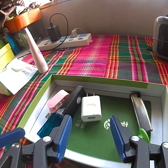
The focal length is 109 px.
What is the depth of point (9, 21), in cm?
36.9
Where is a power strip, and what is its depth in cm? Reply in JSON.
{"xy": [65, 41], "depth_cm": 40.0}
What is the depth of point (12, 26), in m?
0.398
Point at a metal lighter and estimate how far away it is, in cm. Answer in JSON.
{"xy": [141, 111], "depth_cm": 16.7}
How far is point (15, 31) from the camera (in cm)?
44.2
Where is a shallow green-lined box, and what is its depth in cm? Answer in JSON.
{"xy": [166, 105], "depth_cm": 15.0}
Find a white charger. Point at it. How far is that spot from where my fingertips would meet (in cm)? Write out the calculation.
Where the fingertips would meet: pixel (90, 120), depth ≈ 12.9 cm
White charger: pixel (91, 108), depth ≈ 17.7 cm
Ahead = object depth − fingertip depth = 17.7 − 12.9 = 4.8 cm
Right of the fingertips ≈ 0.2 cm
Down from the fingertips ≈ -0.8 cm
Straight-line distance = √(ahead² + right² + down²) = √(4.8² + 0.2² + (-0.8)²) = 4.9 cm
